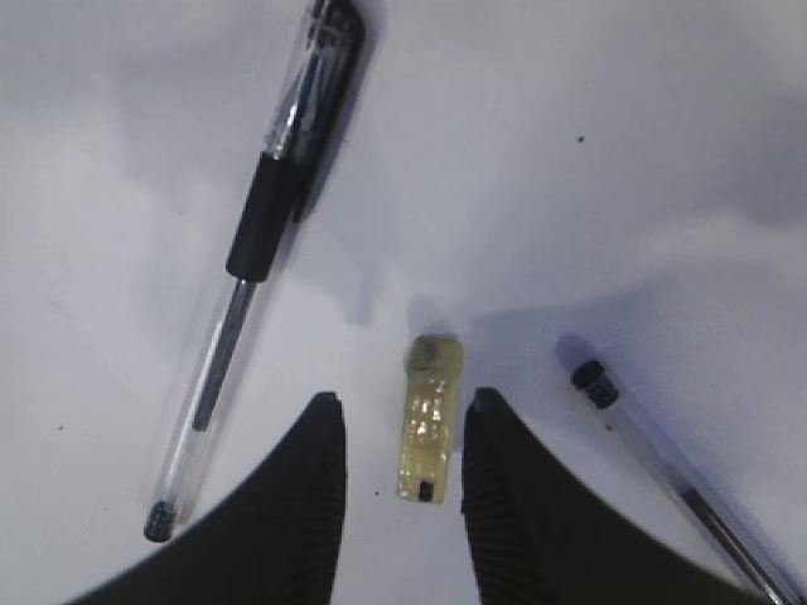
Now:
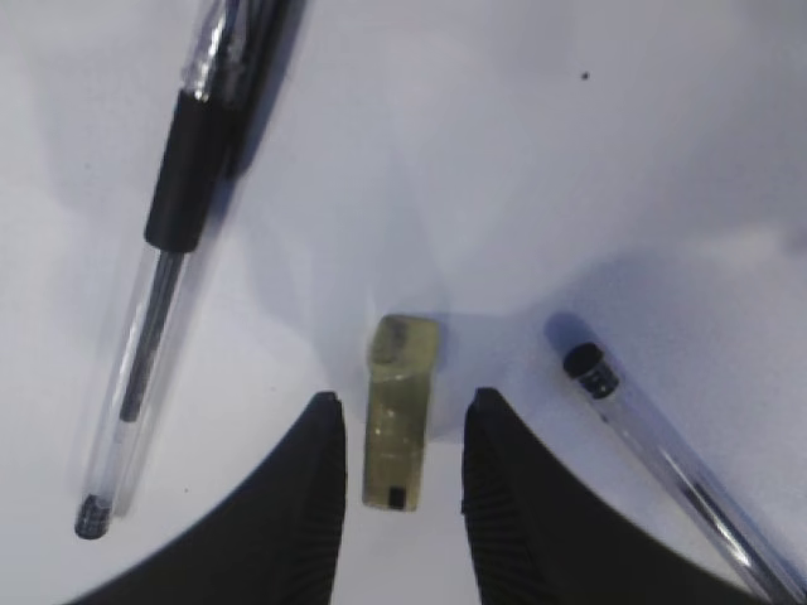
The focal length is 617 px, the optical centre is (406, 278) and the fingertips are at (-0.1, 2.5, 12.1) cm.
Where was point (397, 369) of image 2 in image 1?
[430, 375]
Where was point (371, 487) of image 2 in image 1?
[404, 480]
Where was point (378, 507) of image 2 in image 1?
[410, 499]
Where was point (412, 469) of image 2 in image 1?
[439, 465]
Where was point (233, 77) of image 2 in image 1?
[304, 142]
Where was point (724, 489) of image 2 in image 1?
[719, 496]
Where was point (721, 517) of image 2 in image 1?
[717, 520]
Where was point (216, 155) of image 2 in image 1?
[287, 203]
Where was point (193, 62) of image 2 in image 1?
[274, 130]
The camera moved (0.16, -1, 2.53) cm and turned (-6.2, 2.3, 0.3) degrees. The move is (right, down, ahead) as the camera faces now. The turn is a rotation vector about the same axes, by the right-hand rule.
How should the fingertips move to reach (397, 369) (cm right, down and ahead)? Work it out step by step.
In image 1: (430, 375)
Lens distortion: small
Corrected for the turn = (430, 375) rotated by (6.2, -2.3, -0.3) degrees = (405, 307)
Parallax in y = 307 - 369 = -62 px
Pixels from centre = 307 - 278 = 29 px
Depth = (focal length · move down - pixels from centre · move ahead) / parallax = (617 · (-1) - 29 · 2.53) / (-62) = (-617 - 73.37) / (-62) = -690.37 / (-62) = 11.1 cm
Right of the camera = (x - centre x) · depth / focal length = (397 - 406) · 11.1 / 617 = -0.2 cm
Down from the camera = (y - centre y) · depth / focal length = (369 - 278) · 11.1 / 617 = 1.6 cm
Offset = (right, down, depth) - fingertips = (-0.2, 1.6, 11.1) - (-0.1, 2.5, 12.1) = (-0.1, -0.9, -1.0) cm
Between the fingers? maybe
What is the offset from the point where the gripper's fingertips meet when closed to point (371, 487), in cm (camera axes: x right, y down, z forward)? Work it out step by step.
In image 1: (404, 480)
Lens distortion: small
Corrected for the turn = (404, 480) rotated by (6.2, -2.3, -0.3) degrees = (380, 409)
Parallax in y = 409 - 487 = -78 px
Pixels from centre = 409 - 278 = 131 px
Depth = (focal length · move down - pixels from centre · move ahead) / parallax = (617 · (-1) - 131 · 2.53) / (-78) = (-617 - 331.43) / (-78) = -948.43 / (-78) = 12.2 cm
Right of the camera = (x - centre x) · depth / focal length = (371 - 406) · 12.2 / 617 = -0.7 cm
Down from the camera = (y - centre y) · depth / focal length = (487 - 278) · 12.2 / 617 = 4.1 cm
Offset = (right, down, depth) - fingertips = (-0.7, 4.1, 12.2) - (-0.1, 2.5, 12.1) = (-0.6, 1.6, 0.1) cm
Between the fingers? maybe
